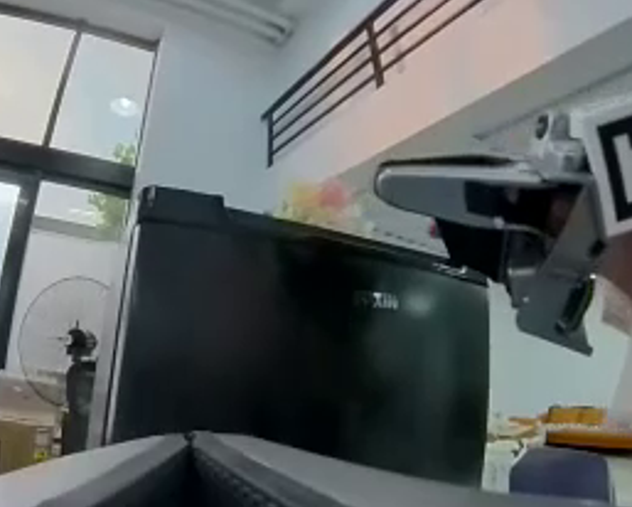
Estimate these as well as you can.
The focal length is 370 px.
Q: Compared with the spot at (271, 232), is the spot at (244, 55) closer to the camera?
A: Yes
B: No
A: B
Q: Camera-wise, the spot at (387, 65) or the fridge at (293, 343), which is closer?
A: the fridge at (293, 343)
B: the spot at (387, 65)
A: A
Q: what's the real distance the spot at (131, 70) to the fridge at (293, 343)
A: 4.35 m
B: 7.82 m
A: A
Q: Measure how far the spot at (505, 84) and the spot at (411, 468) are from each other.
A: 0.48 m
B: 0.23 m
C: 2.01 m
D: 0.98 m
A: C
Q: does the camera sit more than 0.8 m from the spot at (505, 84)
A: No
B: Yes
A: B
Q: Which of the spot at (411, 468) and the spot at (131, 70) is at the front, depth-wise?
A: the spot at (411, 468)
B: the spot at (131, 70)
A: A
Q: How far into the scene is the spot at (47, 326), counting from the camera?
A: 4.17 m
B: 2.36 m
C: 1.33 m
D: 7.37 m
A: B
